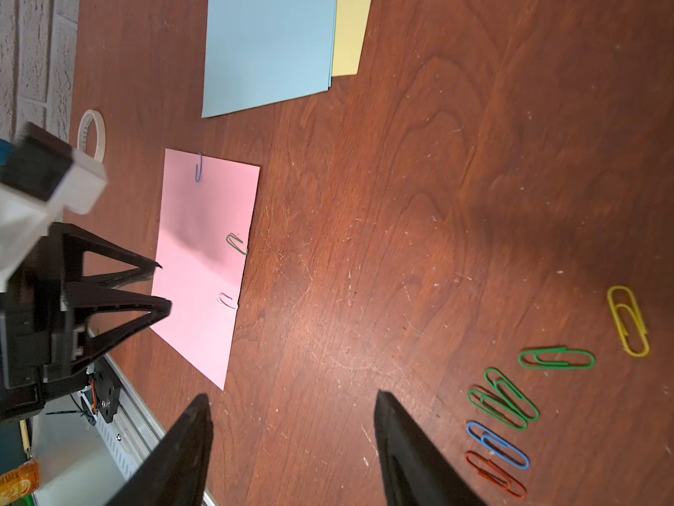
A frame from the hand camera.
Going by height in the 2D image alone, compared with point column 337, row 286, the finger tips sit lower.
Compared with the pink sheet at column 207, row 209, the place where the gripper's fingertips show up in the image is lower.
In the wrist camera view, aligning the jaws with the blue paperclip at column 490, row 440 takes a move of 10.5 centimetres right and 6.7 centimetres down.
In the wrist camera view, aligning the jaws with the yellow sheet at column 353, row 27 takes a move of 3.7 centimetres right and 12.7 centimetres up.
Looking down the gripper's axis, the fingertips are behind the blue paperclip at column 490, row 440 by 3.2 centimetres.
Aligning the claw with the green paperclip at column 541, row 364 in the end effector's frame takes 12.2 centimetres right and 2.3 centimetres down.
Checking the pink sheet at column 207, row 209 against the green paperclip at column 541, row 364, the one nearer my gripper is the green paperclip.
